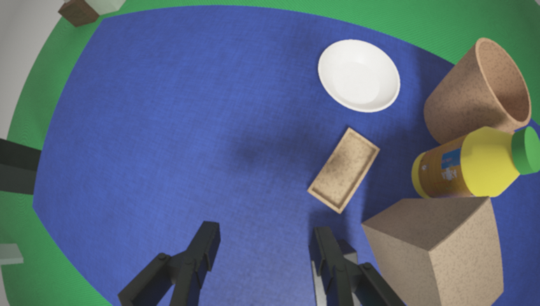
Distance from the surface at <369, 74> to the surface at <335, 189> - 0.143 metres
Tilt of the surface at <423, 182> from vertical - 0°
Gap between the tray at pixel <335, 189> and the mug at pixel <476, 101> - 0.080 metres
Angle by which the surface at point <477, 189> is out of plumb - 0°
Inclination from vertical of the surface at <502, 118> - 0°
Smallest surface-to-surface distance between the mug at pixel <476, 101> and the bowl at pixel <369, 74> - 0.046 metres
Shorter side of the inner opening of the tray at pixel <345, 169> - 0.035 metres
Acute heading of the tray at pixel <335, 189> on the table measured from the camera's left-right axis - 54°
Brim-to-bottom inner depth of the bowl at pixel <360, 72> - 0.021 metres
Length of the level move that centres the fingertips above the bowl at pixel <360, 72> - 0.181 metres
